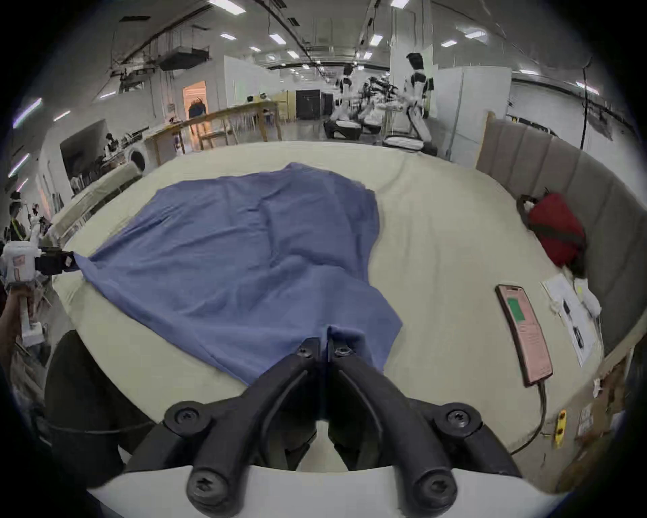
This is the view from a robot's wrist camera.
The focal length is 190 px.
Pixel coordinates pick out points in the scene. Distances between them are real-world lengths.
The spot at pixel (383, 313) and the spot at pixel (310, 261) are 4 in apart.
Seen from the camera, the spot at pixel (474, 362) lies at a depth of 6 in.
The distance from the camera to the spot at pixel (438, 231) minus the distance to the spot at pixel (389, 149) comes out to -21 in.
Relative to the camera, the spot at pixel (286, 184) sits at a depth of 14 in.
